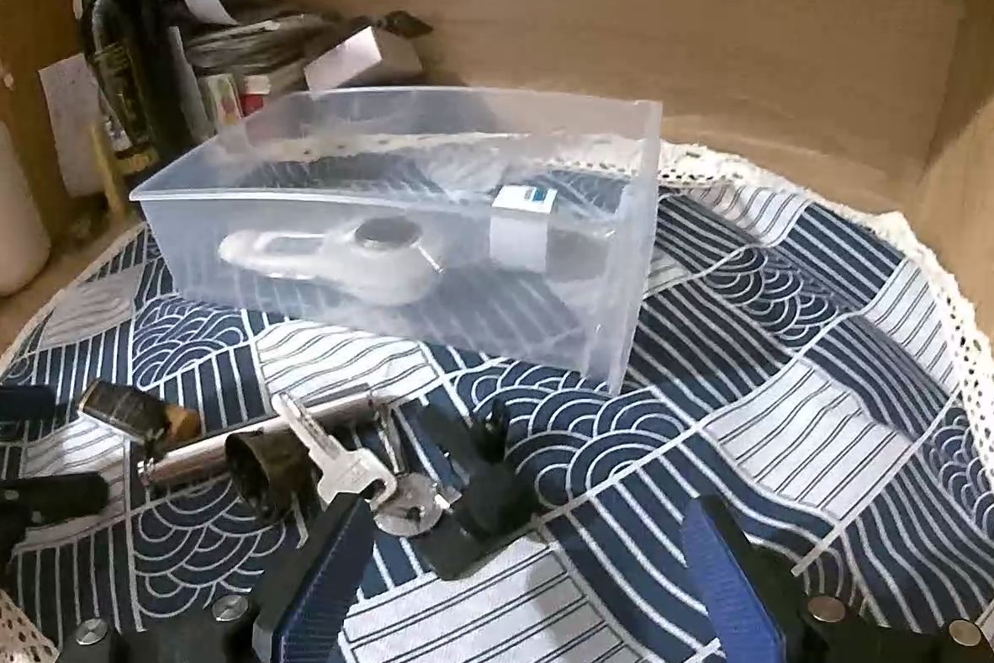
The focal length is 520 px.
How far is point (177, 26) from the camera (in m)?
0.27
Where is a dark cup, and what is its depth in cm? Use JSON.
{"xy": [262, 469], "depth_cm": 16.3}
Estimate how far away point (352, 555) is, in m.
0.09
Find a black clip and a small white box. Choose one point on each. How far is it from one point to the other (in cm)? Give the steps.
Black clip: pixel (485, 490), depth ≈ 15.7 cm
Small white box: pixel (523, 225), depth ≈ 16.9 cm
Gap across the image ≈ 8.6 cm
Depth gap = 16.9 − 15.7 = 1.2 cm
Total distance = √(gap across the image² + depth gap²) = √(8.6² + 1.2²) = 8.7 cm
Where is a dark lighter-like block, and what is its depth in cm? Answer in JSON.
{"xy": [128, 411], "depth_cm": 18.2}
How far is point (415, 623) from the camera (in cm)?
14.2
